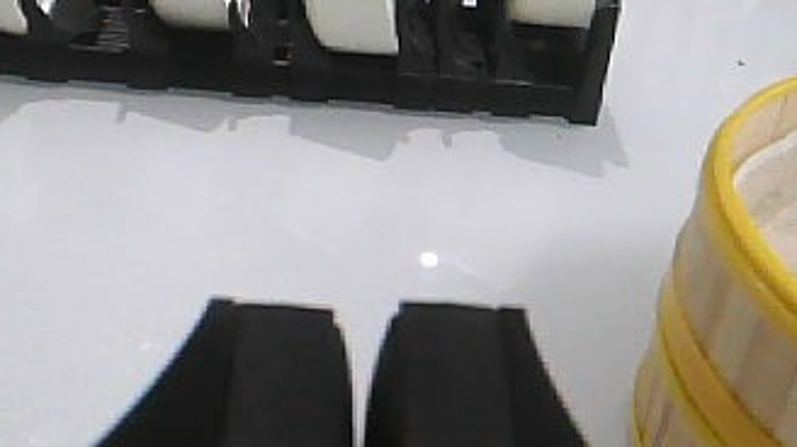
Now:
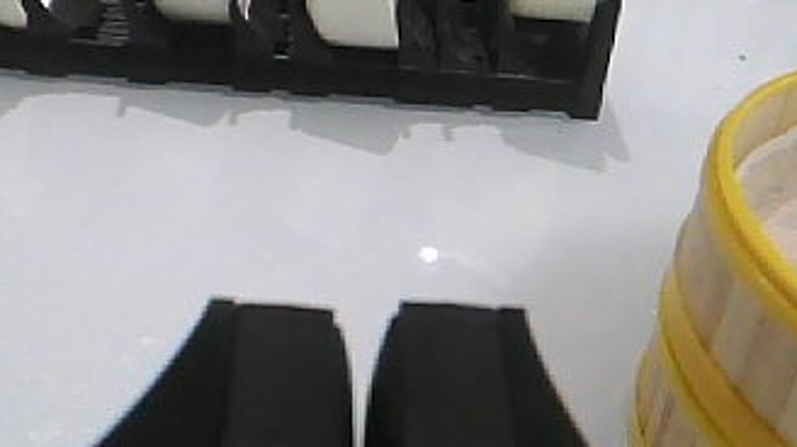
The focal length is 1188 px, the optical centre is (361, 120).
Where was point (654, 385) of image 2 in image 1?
[653, 390]
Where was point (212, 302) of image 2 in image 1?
[211, 302]
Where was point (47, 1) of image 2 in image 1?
[47, 7]
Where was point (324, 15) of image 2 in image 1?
[323, 21]
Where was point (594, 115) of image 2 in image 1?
[592, 120]
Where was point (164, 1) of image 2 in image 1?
[163, 7]
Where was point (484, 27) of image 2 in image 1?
[483, 33]
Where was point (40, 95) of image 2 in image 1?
[40, 101]
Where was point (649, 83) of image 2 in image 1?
[648, 89]
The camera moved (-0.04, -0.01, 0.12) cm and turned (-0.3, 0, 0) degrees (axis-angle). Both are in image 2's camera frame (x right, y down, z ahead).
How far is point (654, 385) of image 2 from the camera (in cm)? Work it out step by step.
Match in image 1: (653, 390)
Lens distortion: small
Without the rotation = (653, 390) rotated by (0.3, 0, 0) degrees = (653, 383)
Disparity in y = 383 - 385 = -2 px, too small to triangulate
Depth ≈ 45.5 cm
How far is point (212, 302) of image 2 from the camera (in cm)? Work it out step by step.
Match in image 1: (211, 302)
Lens distortion: small
Without the rotation = (211, 302) rotated by (0.3, 0, 0) degrees = (211, 296)
Disparity in y = 296 - 302 = -6 px, too small to triangulate
Depth ≈ 51.1 cm
